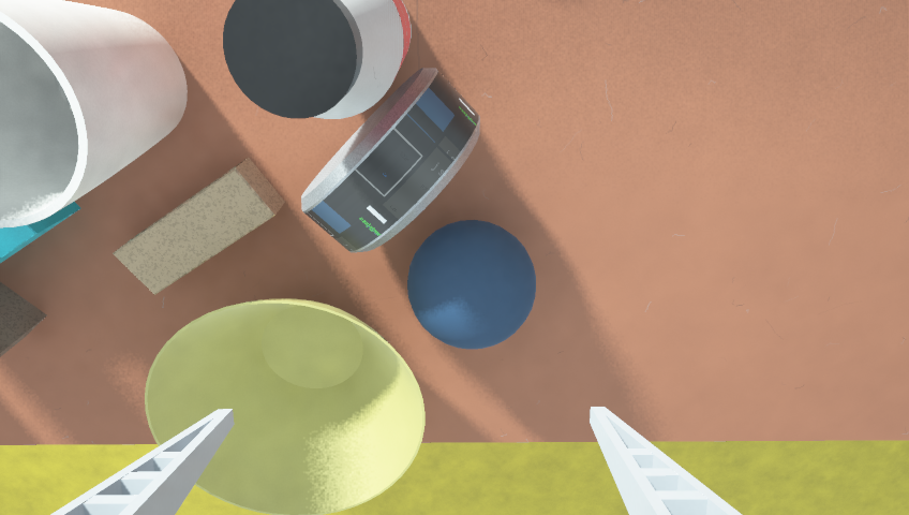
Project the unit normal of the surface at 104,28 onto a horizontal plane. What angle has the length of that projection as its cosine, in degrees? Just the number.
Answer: 4
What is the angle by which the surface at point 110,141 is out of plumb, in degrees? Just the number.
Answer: 3
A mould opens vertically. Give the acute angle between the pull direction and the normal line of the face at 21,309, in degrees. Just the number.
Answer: 90
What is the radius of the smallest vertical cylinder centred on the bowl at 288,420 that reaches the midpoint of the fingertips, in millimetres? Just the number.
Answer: 113
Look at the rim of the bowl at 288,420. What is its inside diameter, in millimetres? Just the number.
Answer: 134
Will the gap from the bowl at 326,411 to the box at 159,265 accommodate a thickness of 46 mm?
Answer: No
